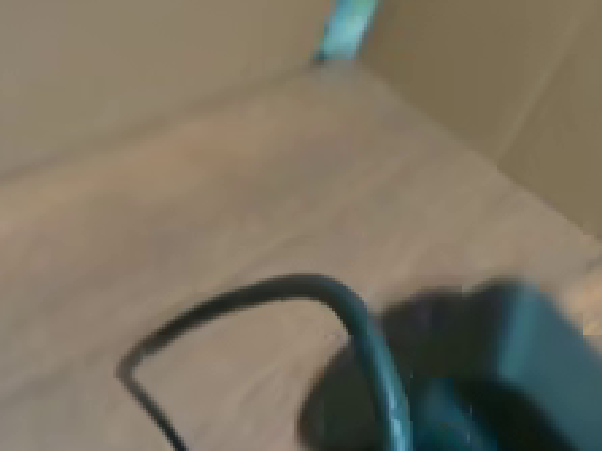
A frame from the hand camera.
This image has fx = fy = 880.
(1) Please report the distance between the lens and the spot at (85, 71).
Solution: 71.0 cm
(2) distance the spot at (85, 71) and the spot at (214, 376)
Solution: 26.3 cm
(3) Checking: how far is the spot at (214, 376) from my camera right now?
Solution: 63.3 cm
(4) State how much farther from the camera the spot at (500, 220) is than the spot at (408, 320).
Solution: 66.4 cm
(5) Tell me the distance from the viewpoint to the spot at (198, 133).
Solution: 83.8 cm
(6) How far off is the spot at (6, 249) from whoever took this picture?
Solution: 65.9 cm
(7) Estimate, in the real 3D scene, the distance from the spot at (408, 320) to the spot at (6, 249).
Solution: 48.3 cm
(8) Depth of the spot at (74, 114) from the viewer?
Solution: 73.3 cm
